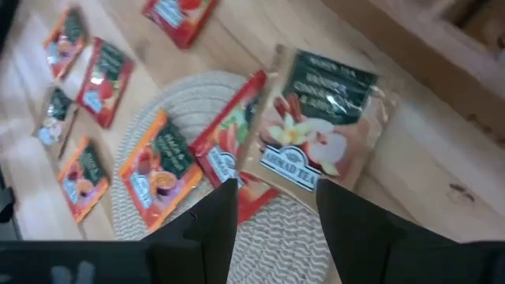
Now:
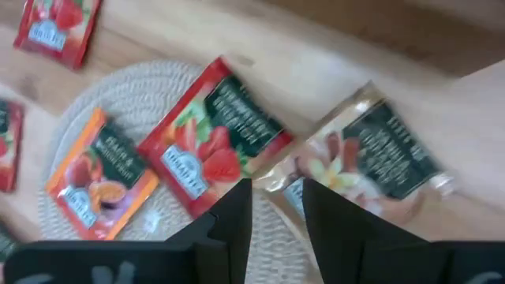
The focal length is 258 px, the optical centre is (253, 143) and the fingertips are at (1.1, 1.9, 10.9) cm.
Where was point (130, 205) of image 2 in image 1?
[178, 193]
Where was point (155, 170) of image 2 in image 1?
[200, 165]
